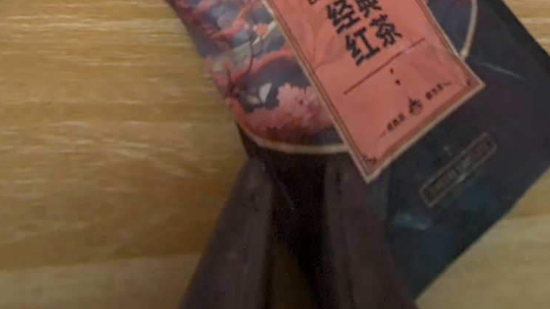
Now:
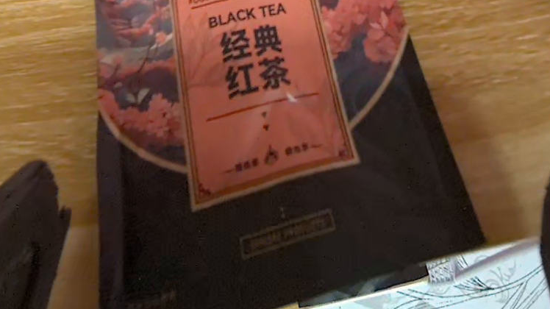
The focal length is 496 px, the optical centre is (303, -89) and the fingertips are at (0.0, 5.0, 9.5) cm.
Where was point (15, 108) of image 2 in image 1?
[123, 103]
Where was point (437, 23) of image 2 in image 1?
out of view
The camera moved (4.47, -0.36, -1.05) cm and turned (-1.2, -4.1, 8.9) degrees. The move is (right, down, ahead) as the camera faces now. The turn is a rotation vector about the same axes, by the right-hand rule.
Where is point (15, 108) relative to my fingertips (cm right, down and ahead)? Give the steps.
In image 1: (123, 103)
Lens distortion: small
With the camera's turn undone = (123, 103) rotated by (1.2, 4.1, -8.9) degrees = (193, 109)
Shift in x = 193 - 15 = 178 px
Pixels from centre = 193 - 303 = -110 px
Depth = (focal length * move right - pixels from centre * move ahead) / shift = (496 * 4.47 - (-110) * (-1.05)) / 178 = (2217.12 - 115.5) / 178 = 2101.62 / 178 = 11.8 cm
Right of the camera ≈ -6.8 cm
Down from the camera ≈ 4.4 cm
From the fingertips = (right, down, depth) - fingertips = (-6.8, 4.4, 11.8) - (0.0, 5.0, 9.5) = (-6.8, -0.6, 2.3) cm
Between the fingers? no
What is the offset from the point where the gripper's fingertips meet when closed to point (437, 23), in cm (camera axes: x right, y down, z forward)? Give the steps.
In image 1: out of view, so can't triangulate
Depth ≈ 12.7 cm
Right of the camera ≈ 3.5 cm
Down from the camera ≈ 2.7 cm
From the fingertips = (right, down, depth) - fingertips = (3.5, 2.7, 12.7) - (0.0, 5.0, 9.5) = (3.5, -2.3, 3.2) cm
Between the fingers? no
